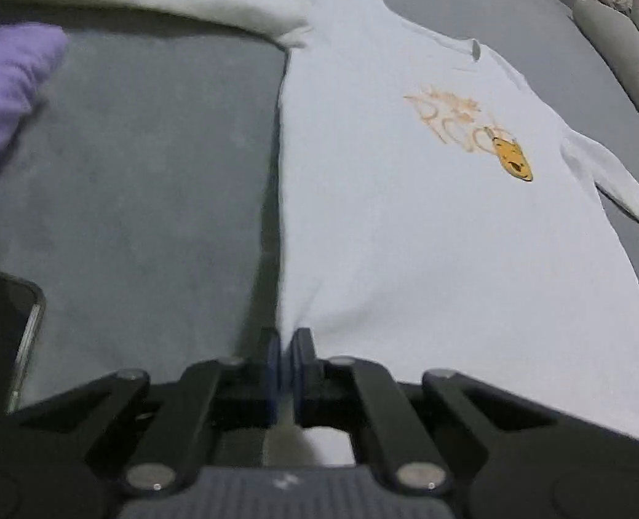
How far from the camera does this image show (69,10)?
0.818ft

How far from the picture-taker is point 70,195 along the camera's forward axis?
188 millimetres

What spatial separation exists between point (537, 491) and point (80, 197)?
20.5 centimetres

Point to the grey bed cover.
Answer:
[152,154]

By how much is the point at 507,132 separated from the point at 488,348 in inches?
10.38

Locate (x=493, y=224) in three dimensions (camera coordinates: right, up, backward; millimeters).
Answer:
(122, 23, -306)

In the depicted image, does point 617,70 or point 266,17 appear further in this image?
point 617,70

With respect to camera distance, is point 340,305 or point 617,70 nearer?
point 340,305

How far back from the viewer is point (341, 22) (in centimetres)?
37.8

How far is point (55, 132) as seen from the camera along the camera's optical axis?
20.0 cm

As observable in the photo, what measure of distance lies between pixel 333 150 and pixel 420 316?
0.116 metres

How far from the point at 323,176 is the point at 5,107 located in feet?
0.557

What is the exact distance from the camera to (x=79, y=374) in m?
0.151

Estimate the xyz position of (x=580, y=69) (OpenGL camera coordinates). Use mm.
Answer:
(576, 396, -815)

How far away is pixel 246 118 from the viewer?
0.269 m

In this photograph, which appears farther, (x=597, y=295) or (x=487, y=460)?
(x=597, y=295)

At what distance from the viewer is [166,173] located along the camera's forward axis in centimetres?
22.0

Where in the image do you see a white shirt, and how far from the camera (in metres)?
[428, 203], 0.283 metres

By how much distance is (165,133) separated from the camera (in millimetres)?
234
